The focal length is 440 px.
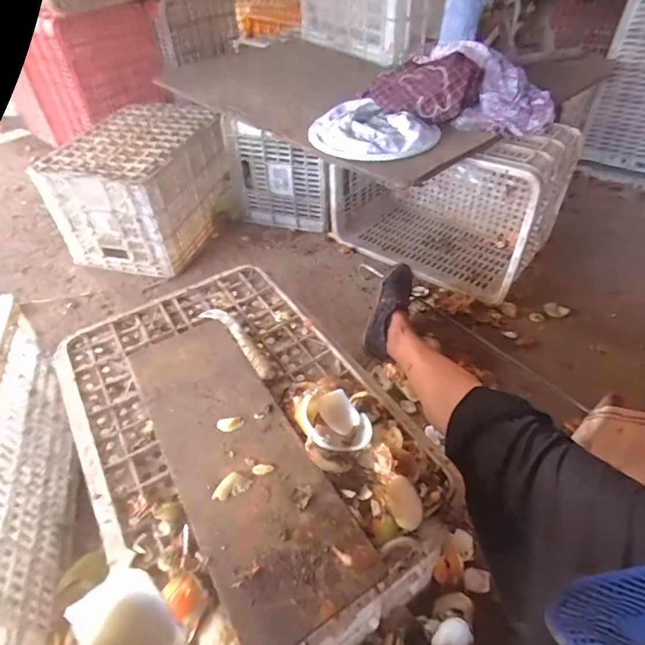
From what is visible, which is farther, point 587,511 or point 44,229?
point 44,229

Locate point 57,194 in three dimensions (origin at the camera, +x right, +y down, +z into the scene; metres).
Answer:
(-0.626, -0.303, 1.032)

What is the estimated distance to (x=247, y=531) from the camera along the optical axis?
41.6 centimetres

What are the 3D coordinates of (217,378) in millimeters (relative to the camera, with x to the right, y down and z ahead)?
(-134, 72, 558)

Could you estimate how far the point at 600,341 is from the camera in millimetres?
1007

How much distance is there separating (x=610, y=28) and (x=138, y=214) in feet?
5.247

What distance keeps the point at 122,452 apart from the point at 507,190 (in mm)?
1071

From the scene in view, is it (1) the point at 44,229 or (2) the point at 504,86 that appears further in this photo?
(1) the point at 44,229

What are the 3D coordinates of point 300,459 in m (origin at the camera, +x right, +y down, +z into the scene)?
(-0.023, 0.145, 0.462)

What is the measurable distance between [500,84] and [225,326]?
0.792 metres

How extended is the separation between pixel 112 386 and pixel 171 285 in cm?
61.2

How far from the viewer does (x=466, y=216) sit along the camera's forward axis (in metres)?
1.238

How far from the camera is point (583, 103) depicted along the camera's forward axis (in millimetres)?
1141

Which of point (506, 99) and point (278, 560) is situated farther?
point (506, 99)

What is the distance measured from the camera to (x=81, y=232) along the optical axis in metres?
1.097

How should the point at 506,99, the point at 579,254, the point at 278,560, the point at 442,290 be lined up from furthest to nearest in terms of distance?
the point at 579,254 → the point at 442,290 → the point at 506,99 → the point at 278,560

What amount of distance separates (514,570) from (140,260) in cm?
104.2

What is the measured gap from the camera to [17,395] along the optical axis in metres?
0.652

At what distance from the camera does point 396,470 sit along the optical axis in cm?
44.9

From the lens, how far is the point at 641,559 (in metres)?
0.387

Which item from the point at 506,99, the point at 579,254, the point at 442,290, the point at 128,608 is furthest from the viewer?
the point at 579,254

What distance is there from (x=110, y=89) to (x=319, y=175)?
82.1cm

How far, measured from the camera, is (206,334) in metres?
0.619
